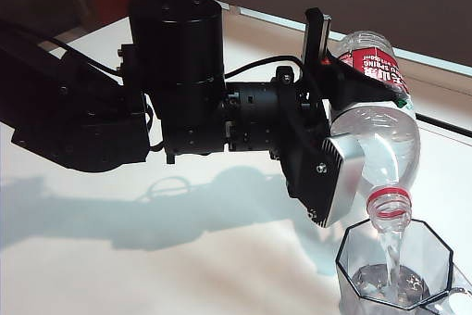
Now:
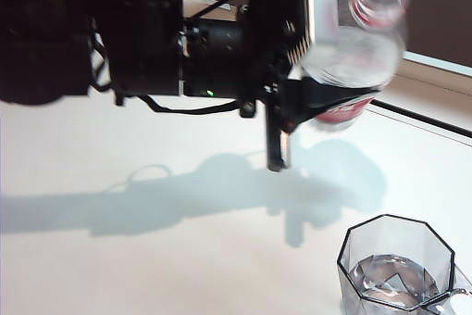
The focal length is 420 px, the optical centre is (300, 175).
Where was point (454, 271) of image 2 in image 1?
[453, 271]
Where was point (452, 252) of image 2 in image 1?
[450, 251]
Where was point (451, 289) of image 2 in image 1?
[449, 288]
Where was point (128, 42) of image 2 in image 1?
moved
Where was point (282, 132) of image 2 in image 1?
moved
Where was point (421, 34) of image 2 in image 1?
[422, 34]
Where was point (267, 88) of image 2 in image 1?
moved
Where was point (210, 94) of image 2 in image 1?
moved
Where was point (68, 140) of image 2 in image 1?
hidden
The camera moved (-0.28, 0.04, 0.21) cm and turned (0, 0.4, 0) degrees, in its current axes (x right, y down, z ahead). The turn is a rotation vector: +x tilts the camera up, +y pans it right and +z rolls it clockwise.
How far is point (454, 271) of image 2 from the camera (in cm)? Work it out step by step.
In image 1: (453, 271)
Lens distortion: small
Corrected for the turn = (453, 271) rotated by (0, -0.4, 0) degrees = (450, 271)
Shift in x = 450 − 454 = -4 px, too small to triangulate
Depth by eye ≈ 28.9 cm
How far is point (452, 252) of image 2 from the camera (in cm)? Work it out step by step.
In image 1: (450, 251)
Lens distortion: small
Corrected for the turn = (450, 251) rotated by (0, -0.4, 0) degrees = (447, 251)
Shift in x = 447 − 452 = -5 px, too small to triangulate
Depth by eye ≈ 29.8 cm
